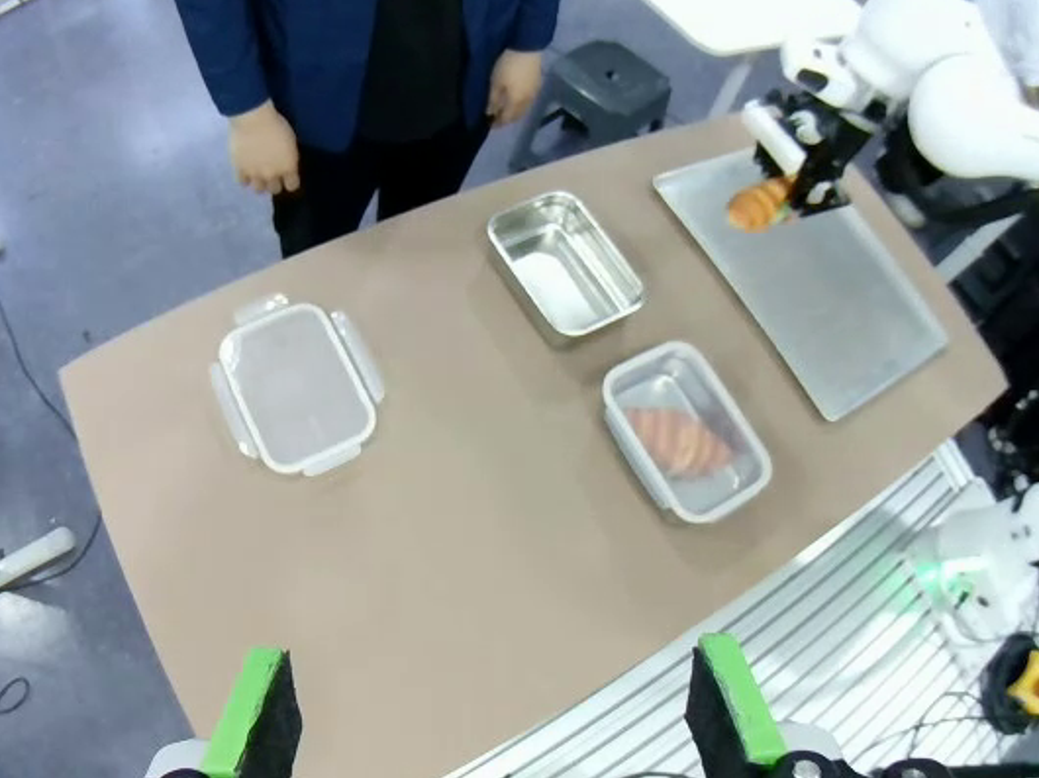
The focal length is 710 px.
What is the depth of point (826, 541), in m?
0.920
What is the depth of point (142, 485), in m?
0.699
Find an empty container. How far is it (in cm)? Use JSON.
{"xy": [569, 261], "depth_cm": 85.6}
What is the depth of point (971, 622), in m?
0.883
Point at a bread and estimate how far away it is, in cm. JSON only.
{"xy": [757, 202], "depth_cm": 70.0}
